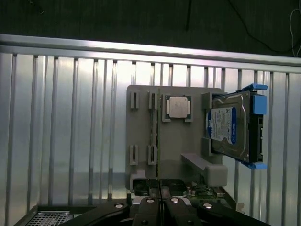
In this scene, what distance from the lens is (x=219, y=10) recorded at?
1358 mm

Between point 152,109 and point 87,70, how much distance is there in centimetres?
15.8

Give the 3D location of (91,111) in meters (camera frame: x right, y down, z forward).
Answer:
(-0.121, -0.003, 0.389)

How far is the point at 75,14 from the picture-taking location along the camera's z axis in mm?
1215

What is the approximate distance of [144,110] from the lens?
39.3cm

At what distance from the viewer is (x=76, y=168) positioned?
382mm

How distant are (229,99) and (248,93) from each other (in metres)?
0.046

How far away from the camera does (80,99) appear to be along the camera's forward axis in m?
0.387

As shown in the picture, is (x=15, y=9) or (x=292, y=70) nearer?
(x=292, y=70)

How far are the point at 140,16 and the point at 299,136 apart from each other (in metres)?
1.171

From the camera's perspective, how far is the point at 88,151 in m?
0.386

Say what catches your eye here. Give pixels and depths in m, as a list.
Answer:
- tray [143,127]: 0.391 m
- square silver processor [178,107]: 0.388 m

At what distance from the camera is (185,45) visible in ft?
4.285

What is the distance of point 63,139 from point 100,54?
7.57 inches

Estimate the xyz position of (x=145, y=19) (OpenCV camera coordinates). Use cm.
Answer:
(-3.6, -63.0, 127.6)

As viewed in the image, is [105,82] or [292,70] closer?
[105,82]

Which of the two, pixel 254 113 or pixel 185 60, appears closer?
pixel 254 113

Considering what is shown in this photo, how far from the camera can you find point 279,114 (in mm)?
440
